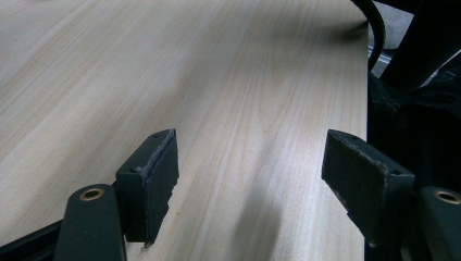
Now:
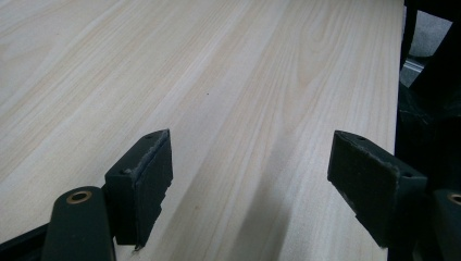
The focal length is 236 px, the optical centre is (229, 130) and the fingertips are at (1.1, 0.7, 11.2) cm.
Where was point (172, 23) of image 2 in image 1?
[143, 25]
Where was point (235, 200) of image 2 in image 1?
[216, 203]
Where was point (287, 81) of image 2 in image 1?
[262, 79]
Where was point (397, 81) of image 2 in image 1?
[366, 74]
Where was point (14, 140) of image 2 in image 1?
out of view
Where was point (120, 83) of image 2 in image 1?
[89, 90]
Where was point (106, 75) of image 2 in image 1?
[73, 82]
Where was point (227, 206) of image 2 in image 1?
[208, 209]
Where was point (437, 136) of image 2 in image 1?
[406, 124]
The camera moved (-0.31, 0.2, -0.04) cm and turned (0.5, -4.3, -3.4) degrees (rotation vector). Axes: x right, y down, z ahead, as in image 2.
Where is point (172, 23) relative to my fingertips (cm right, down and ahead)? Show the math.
Same point in image 1: (143, 25)
Lens distortion: small
Corrected for the turn = (143, 25) rotated by (-0.5, 4.3, 3.4) degrees = (169, 26)
Disparity in x = 169 - 172 = -3 px, too small to triangulate
Depth ≈ 18.2 cm
Right of the camera = (x - centre x) · depth / focal length = (172 - 229) · 18.2 / 236 = -4.4 cm
Down from the camera = (y - centre y) · depth / focal length = (23 - 130) · 18.2 / 236 = -8.3 cm
Offset = (right, down, depth) - fingertips = (-4.4, -8.3, 18.2) - (1.1, 0.7, 11.2) = (-5.5, -9.0, 7.0) cm
Would closing now pinch that exact spot? no
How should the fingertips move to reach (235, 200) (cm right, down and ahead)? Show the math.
Same point in image 1: (216, 203)
Lens distortion: small
Corrected for the turn = (216, 203) rotated by (-0.5, 4.3, 3.4) degrees = (229, 205)
Disparity in x = 229 - 235 = -6 px, too small to triangulate
Depth ≈ 12.3 cm
Right of the camera = (x - centre x) · depth / focal length = (235 - 229) · 12.3 / 236 = 0.3 cm
Down from the camera = (y - centre y) · depth / focal length = (200 - 130) · 12.3 / 236 = 3.6 cm
Offset = (right, down, depth) - fingertips = (0.3, 3.6, 12.3) - (1.1, 0.7, 11.2) = (-0.8, 2.9, 1.1) cm
Would closing now pinch that exact spot? no
